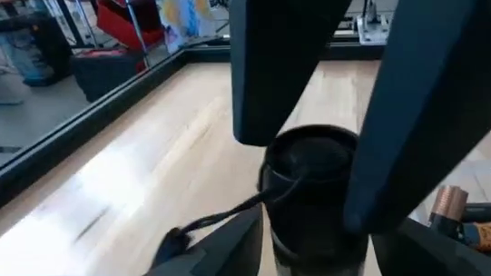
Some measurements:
Operator: Let me know the depth of the dark cylindrical flashlight located at column 319, row 253.
A) 0.164 m
B) 0.083 m
Robot: B
